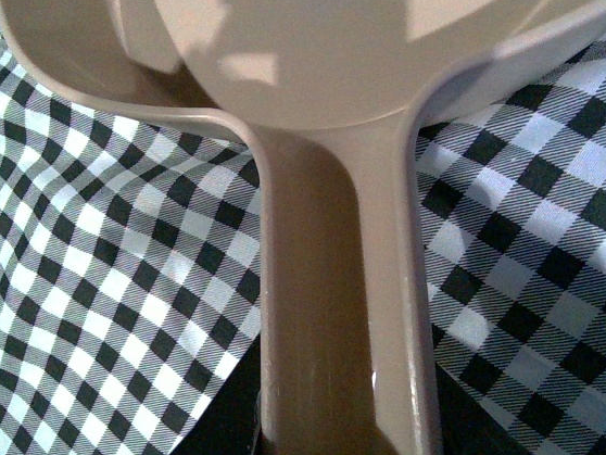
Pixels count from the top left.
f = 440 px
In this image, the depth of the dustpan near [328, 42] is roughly 6.2 inches.
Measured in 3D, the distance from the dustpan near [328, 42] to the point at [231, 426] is 5.3 inches.
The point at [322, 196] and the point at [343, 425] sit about 1.9 inches from each other.
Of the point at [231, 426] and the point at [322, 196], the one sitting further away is the point at [322, 196].
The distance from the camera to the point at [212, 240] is 6.6 inches.
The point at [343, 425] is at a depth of 3.2 inches.
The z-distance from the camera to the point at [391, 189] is 3.1 inches.
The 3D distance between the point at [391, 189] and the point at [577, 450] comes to 4.3 inches.
